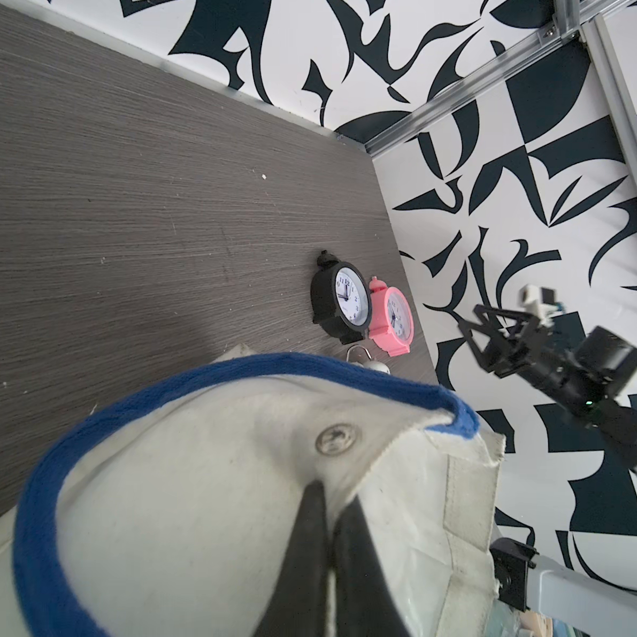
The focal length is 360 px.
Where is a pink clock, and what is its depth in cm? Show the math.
Pixel: (390, 332)
Edge pixels: (391, 287), (391, 355)
Span in pixels = 355 − 287 = 68 px
Real span ≈ 11.5 cm
Depth = focal length × real span ÷ span in pixels = 360 × 11.5 ÷ 68 = 60.9 cm
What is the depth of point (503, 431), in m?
0.801
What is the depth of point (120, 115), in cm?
36.4
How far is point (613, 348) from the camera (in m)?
0.485
